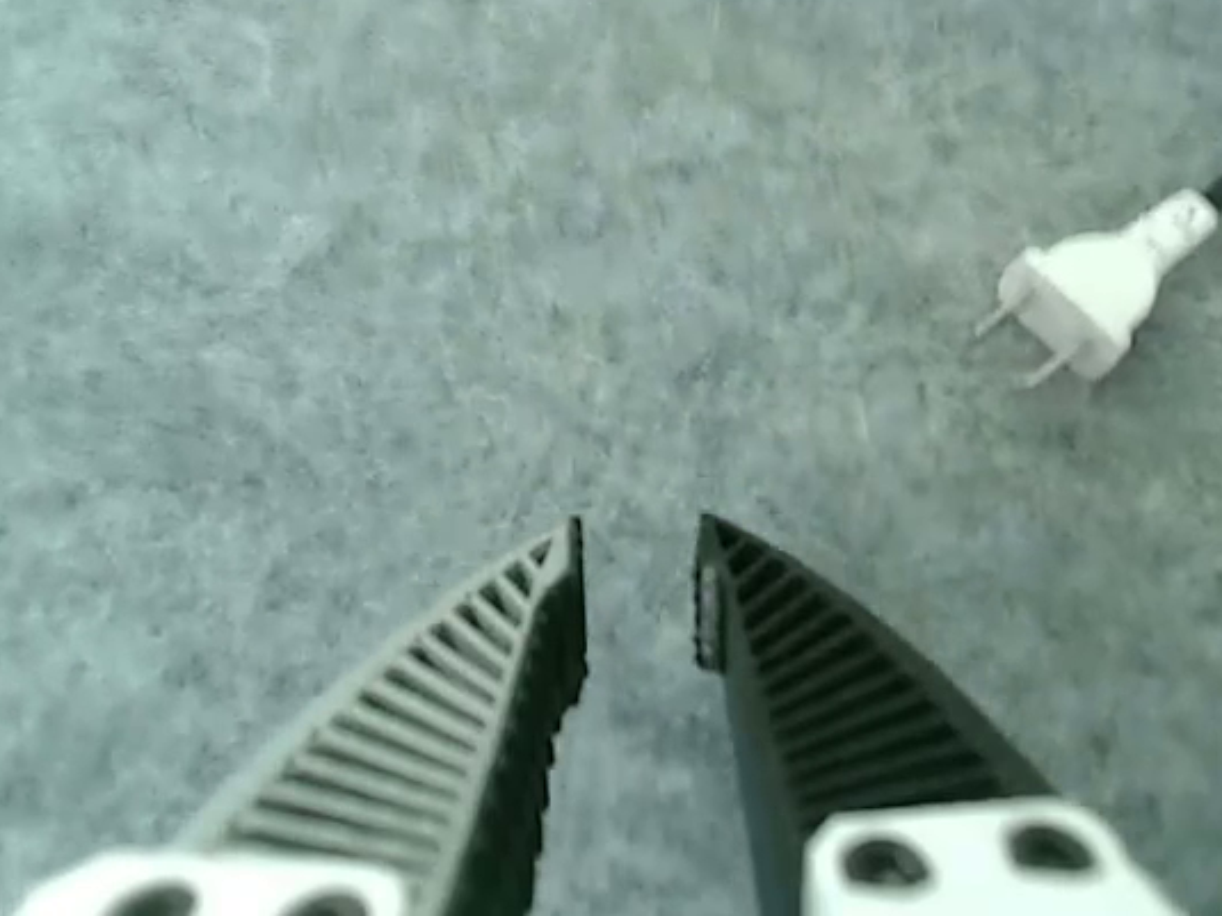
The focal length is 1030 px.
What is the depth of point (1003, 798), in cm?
8.2
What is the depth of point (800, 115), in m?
0.21
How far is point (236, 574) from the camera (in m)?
0.17
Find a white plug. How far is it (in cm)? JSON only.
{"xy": [1086, 288], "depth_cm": 17.5}
